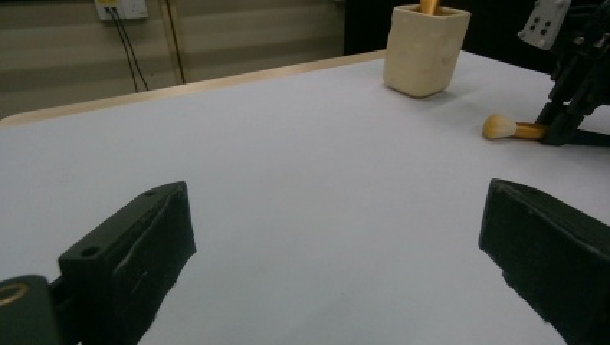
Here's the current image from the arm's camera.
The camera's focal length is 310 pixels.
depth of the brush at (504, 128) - 351 mm
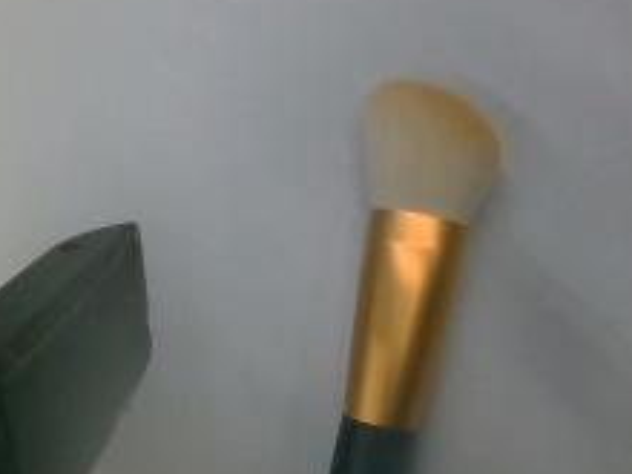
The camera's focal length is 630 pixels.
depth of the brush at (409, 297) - 137 mm
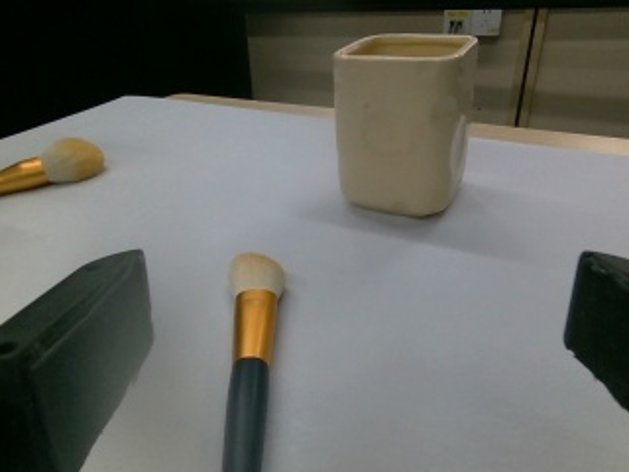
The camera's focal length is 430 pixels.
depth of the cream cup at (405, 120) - 261 mm
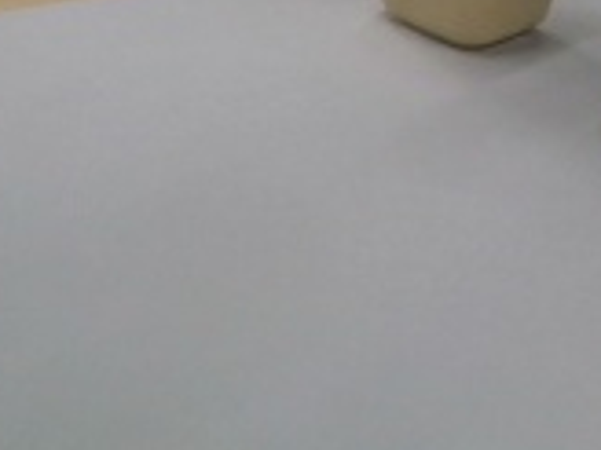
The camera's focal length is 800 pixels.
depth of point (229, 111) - 369 mm
